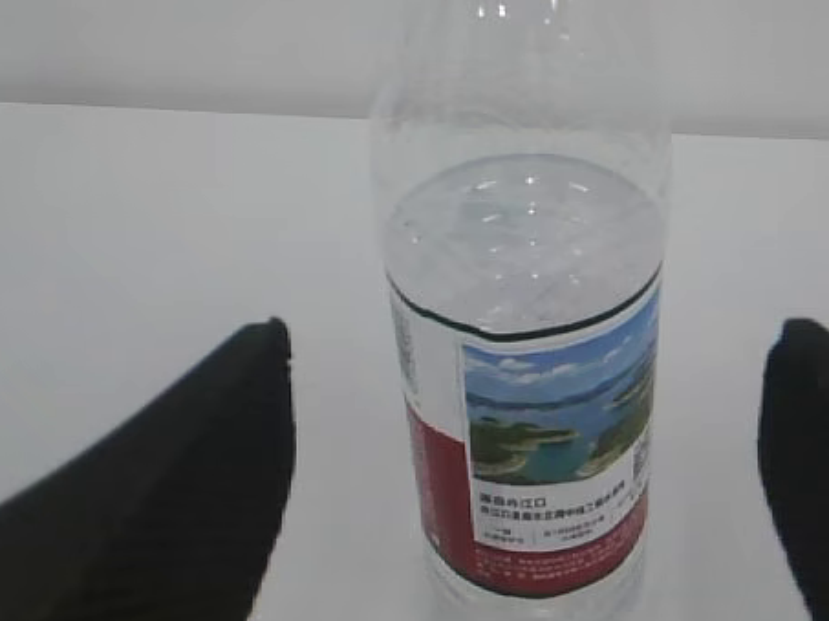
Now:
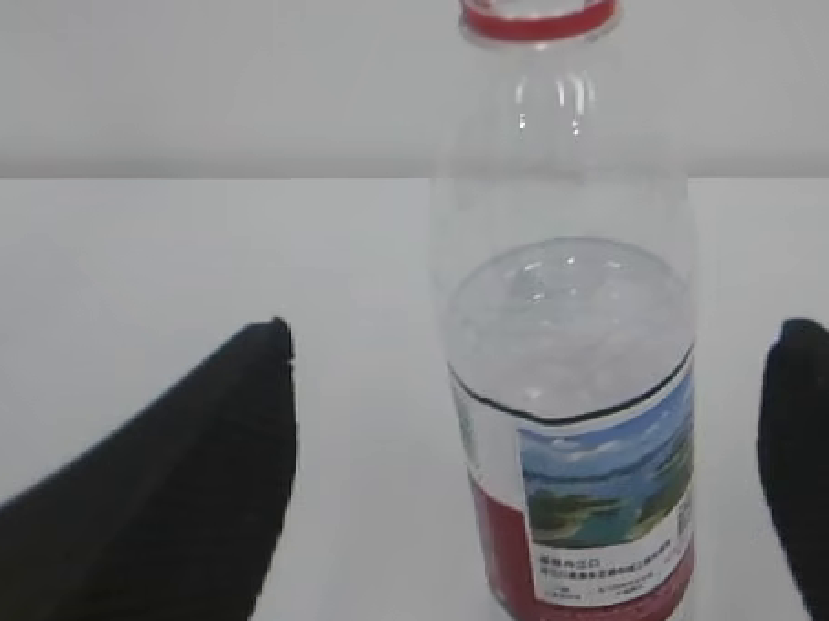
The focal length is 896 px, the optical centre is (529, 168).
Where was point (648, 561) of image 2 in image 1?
[600, 503]
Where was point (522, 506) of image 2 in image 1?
[463, 435]
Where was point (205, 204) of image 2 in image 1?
[144, 134]
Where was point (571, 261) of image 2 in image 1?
[532, 158]
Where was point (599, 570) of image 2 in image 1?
[545, 511]
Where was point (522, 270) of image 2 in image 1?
[476, 167]
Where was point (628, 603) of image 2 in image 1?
[576, 549]
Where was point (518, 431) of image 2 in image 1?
[464, 348]
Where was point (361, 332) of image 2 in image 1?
[304, 270]
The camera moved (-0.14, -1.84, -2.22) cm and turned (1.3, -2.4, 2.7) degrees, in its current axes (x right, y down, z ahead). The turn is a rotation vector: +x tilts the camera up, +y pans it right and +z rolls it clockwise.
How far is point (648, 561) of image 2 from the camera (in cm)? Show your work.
Match in image 1: (600, 503)
Lens distortion: small
Without the rotation = (600, 503) rotated by (-1.3, 2.4, -2.7) degrees = (655, 523)
Shift in y = 523 - 561 = -38 px
Pixels from centre = 523 - 168 = 355 px
Depth = (focal length × move down - pixels from centre × move ahead) / shift = (896 × (-1.84) - 355 × (-2.22)) / (-38) = (-1648.64 - (-788.1)) / (-38) = -860.54 / (-38) = 22.6 cm
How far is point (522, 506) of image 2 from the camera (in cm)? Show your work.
Match in image 1: (463, 435)
Lens distortion: small
Without the rotation = (463, 435) rotated by (-1.3, 2.4, -2.7) degrees = (513, 459)
Shift in y = 459 - 506 = -47 px
Pixels from centre = 459 - 168 = 291 px
Depth = (focal length × move down - pixels from centre × move ahead) / shift = (896 × (-1.84) - 291 × (-2.22)) / (-47) = (-1648.64 - (-646.02)) / (-47) = -1002.62 / (-47) = 21.3 cm
